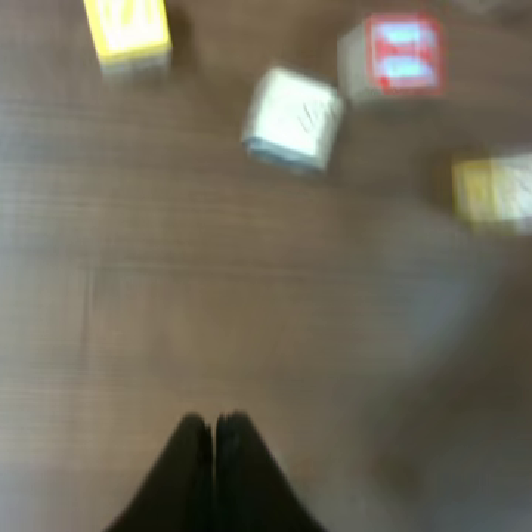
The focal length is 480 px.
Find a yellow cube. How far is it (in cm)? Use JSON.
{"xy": [127, 21], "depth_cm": 19.2}
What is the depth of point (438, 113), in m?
0.25
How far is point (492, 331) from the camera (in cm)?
26.5
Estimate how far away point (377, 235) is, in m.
0.25
